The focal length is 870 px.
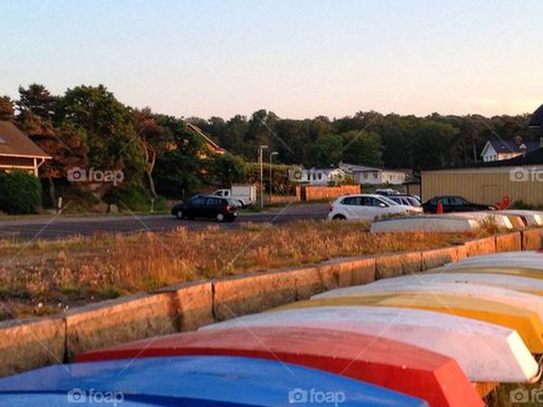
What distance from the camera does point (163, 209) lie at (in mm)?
49568

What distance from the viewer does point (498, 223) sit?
23106 millimetres

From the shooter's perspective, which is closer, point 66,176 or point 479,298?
point 479,298

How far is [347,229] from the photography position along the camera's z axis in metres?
24.0

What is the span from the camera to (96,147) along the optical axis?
5021 cm

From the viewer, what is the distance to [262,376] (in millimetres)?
5525

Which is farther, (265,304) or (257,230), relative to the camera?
(257,230)

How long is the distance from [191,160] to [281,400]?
51758 mm

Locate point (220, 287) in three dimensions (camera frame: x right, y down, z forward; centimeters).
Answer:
(-56, 92, 949)

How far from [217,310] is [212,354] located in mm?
3167

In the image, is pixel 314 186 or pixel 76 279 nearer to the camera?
pixel 76 279

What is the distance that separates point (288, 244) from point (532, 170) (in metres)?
26.0

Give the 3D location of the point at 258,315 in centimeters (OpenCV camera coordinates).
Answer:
(-12, 104, 800)

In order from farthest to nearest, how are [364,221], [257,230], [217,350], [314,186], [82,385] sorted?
[314,186] → [364,221] → [257,230] → [217,350] → [82,385]

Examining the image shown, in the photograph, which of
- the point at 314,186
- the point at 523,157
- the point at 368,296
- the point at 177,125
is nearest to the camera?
the point at 368,296

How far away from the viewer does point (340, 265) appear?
12.2 metres

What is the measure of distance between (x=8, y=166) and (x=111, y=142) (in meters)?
7.36

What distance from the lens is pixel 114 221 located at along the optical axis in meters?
34.4

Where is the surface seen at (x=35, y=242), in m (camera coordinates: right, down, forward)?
(-4.72, 0.80, 17.52)

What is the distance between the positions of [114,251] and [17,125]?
38.6 meters

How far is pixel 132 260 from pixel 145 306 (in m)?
4.06

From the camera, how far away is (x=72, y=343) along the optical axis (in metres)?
7.15

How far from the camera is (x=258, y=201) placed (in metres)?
54.9
